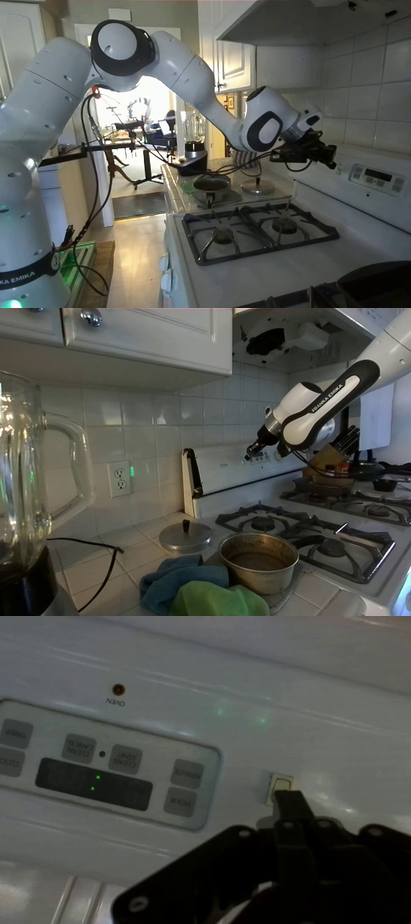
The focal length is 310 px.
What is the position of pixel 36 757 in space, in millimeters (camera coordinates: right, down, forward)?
(-105, -7, 206)

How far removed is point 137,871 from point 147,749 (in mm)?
76

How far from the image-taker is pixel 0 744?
0.207 metres

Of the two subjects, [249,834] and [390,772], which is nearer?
[249,834]

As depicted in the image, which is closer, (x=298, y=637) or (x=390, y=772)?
(x=390, y=772)

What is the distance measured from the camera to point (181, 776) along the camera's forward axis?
0.200 metres

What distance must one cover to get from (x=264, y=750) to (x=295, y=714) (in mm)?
31

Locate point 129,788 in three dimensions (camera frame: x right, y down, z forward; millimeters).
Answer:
(-47, 12, 201)

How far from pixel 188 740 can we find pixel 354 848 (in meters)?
0.125

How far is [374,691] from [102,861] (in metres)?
0.206

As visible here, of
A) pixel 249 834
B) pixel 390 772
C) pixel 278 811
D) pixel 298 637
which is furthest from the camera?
pixel 298 637

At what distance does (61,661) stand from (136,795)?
96 millimetres

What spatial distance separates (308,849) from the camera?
0.101 m

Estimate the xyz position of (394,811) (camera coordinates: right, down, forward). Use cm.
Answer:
(11.9, 2.6, 18.8)

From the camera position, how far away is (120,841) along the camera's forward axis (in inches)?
7.82

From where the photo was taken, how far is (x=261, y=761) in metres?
0.196

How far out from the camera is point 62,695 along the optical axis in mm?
205

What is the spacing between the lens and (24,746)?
0.678ft

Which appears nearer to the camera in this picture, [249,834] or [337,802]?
[249,834]

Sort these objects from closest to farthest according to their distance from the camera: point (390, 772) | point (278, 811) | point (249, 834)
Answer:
point (249, 834), point (278, 811), point (390, 772)

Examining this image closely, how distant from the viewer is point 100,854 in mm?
199

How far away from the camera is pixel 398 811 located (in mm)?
188

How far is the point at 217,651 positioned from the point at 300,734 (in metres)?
0.077
